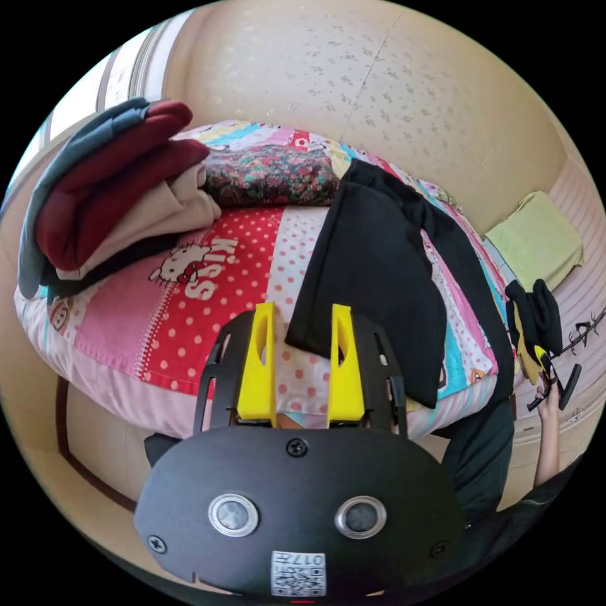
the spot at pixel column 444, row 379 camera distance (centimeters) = 22.8
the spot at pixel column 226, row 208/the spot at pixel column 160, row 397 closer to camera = spot at pixel column 160, row 397
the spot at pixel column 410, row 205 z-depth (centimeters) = 56.5
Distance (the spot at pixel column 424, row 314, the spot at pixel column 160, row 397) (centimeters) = 37.9
